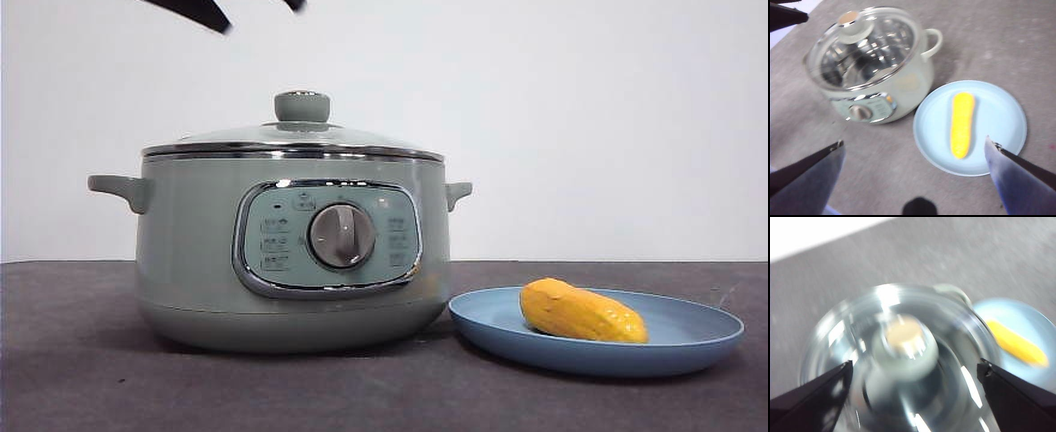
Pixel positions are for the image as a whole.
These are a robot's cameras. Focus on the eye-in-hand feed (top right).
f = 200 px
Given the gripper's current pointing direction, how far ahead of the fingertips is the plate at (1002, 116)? 0.238m.
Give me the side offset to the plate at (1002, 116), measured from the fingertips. Right by 0.166m.
